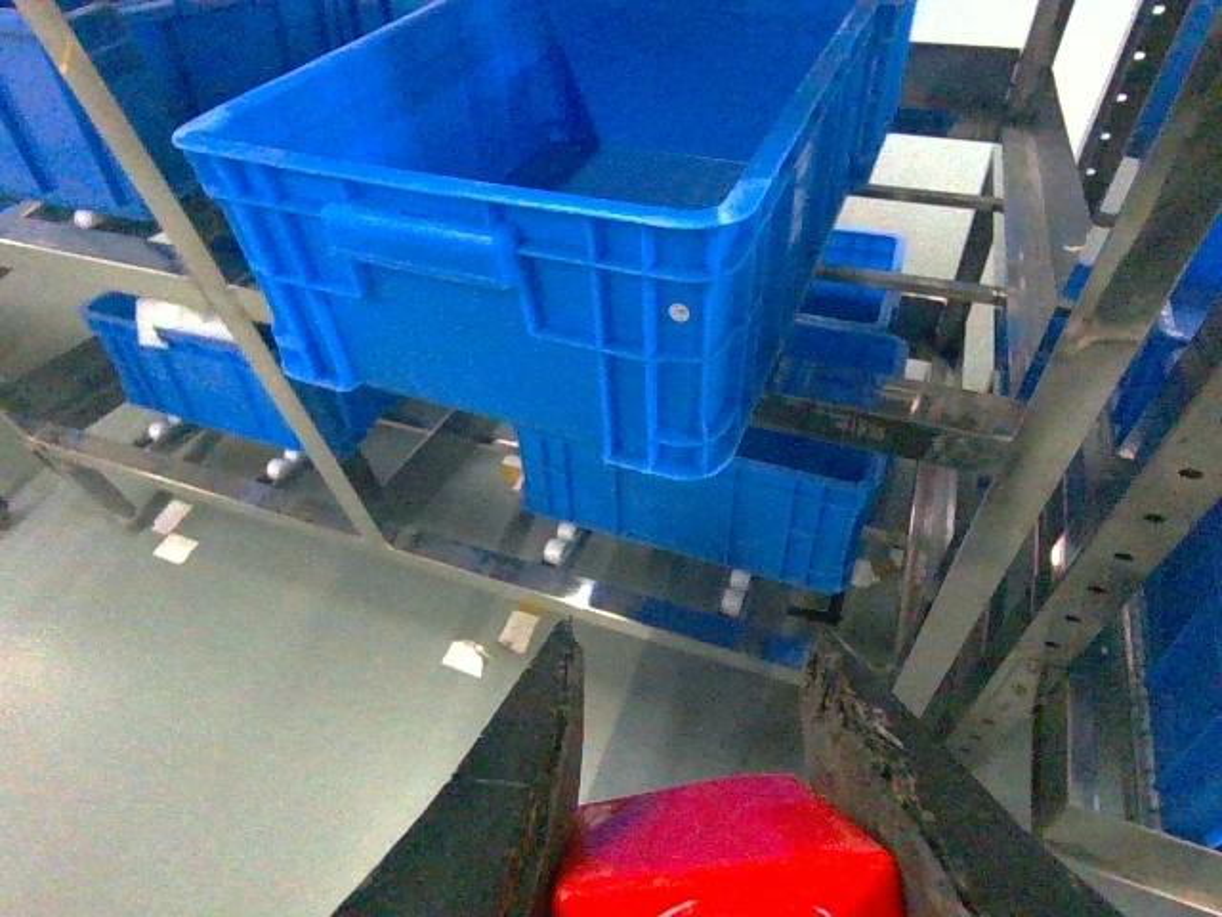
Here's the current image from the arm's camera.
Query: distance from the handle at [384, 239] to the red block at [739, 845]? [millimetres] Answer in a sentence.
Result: Measured in 3D, the distance from the handle at [384, 239] to the red block at [739, 845] is 367 mm.
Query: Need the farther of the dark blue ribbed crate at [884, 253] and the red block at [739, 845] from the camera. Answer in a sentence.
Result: Between the dark blue ribbed crate at [884, 253] and the red block at [739, 845], the one lying at greater depth is the dark blue ribbed crate.
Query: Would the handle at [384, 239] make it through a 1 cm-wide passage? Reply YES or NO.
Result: NO
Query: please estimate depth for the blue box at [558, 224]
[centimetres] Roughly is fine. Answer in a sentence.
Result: Relative to the camera, the blue box at [558, 224] sits at a depth of 35 cm.
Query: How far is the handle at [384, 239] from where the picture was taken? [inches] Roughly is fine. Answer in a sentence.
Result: The z-distance from the camera to the handle at [384, 239] is 15 in.
